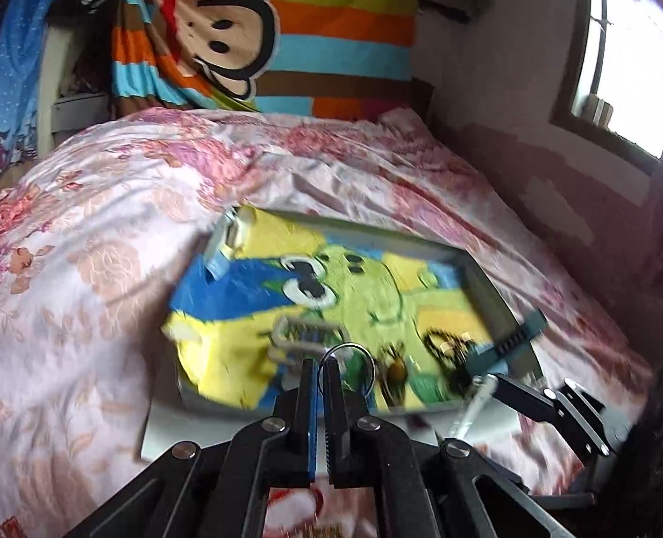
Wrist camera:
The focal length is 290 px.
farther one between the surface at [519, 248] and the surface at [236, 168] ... surface at [519, 248]
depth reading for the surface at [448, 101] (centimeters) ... 142.6
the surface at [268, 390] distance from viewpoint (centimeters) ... 20.1
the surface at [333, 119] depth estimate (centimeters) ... 133.3
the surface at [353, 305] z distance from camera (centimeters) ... 30.3
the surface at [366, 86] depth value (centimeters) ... 128.9
